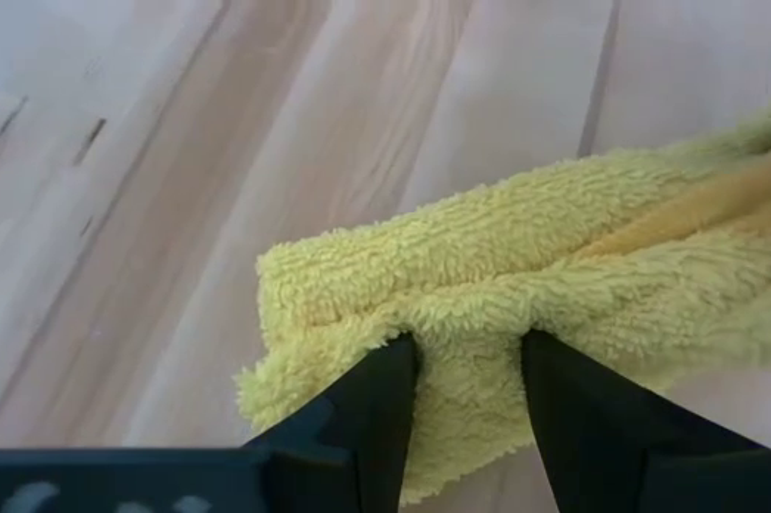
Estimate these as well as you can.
Question: Sighting down the gripper, is the yellow cloth at <687, 252> within 2 cm of that line? Yes or no?
Answer: No

Question: Where along the depth axis is the yellow cloth at <687, 252>, counting from the camera in centimetres? A rough figure will do.
Answer: 11

